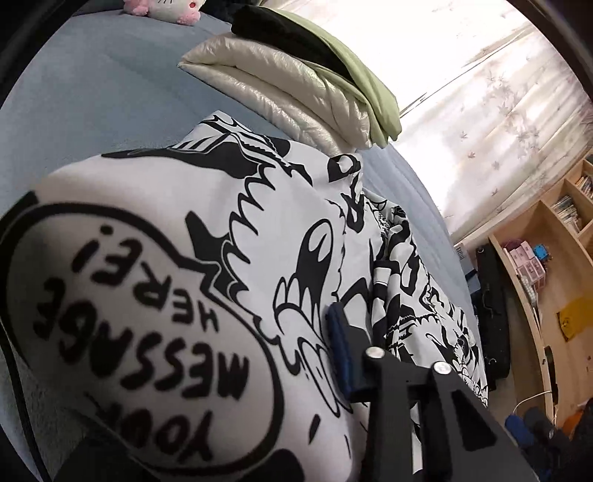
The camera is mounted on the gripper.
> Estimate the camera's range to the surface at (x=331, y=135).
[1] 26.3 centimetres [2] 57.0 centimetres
[1]
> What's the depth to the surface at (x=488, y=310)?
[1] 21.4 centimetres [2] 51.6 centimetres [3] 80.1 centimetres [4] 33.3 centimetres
[3]
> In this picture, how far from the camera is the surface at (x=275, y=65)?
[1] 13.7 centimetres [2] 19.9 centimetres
[2]
